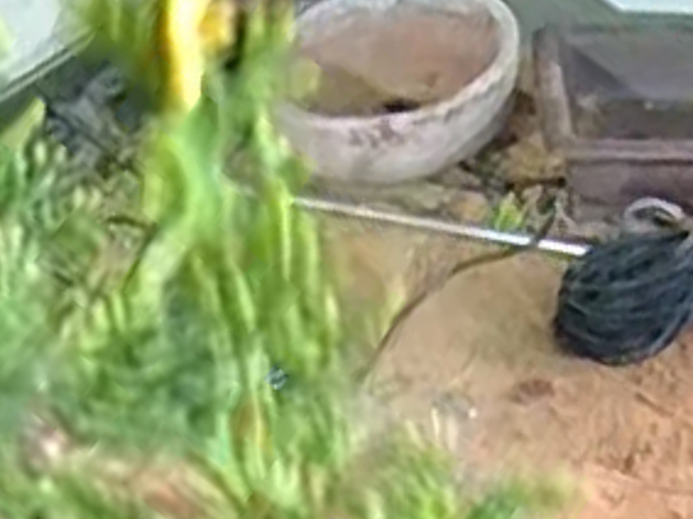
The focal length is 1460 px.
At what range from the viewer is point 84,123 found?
0.747 m

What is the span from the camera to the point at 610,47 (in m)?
0.751

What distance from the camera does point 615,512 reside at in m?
0.525

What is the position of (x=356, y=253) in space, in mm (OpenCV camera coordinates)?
(5, -2, 673)

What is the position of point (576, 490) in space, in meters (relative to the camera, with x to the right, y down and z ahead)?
(0.086, 0.086, 0.534)

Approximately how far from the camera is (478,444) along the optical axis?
1.836ft

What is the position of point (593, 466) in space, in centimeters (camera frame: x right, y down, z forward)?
(9.4, 7.9, 54.6)

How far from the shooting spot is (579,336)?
59.9 cm

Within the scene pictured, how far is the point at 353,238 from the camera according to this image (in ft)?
2.229

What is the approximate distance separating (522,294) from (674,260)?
0.074 metres

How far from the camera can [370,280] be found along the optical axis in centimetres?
65.4

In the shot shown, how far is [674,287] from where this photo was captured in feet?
1.920

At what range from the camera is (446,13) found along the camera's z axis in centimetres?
75.2
